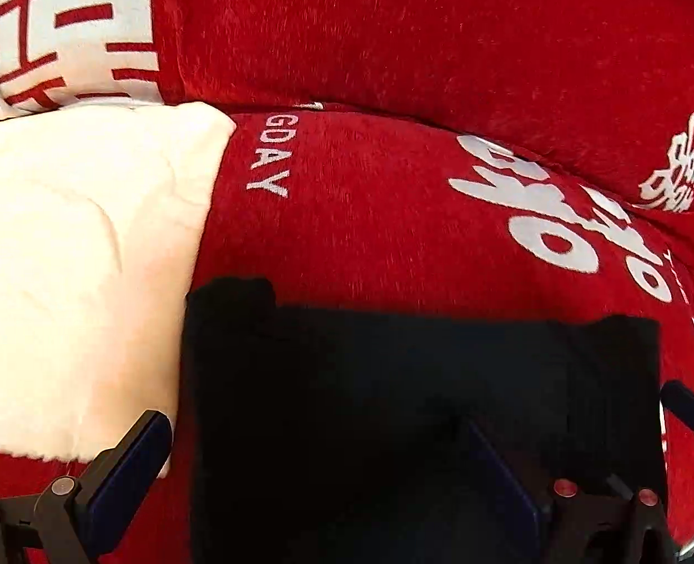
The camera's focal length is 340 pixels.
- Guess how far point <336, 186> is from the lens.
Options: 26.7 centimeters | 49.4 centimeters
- 26.7 centimeters
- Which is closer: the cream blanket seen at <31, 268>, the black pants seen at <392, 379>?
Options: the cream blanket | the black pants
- the black pants
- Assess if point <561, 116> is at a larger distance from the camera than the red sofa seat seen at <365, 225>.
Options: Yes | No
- Yes
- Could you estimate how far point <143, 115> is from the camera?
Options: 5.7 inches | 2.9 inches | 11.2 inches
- 11.2 inches
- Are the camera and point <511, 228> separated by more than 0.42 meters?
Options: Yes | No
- No
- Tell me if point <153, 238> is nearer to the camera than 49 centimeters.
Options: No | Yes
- Yes
